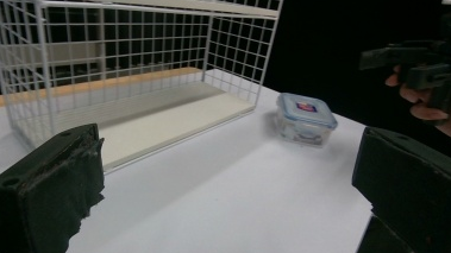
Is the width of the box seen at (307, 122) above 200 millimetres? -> No
